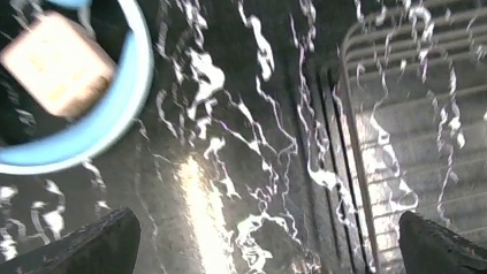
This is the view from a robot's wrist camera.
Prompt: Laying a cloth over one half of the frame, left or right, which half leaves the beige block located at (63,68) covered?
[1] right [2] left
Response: [2]

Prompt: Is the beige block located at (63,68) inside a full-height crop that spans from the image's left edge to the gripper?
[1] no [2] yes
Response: [2]

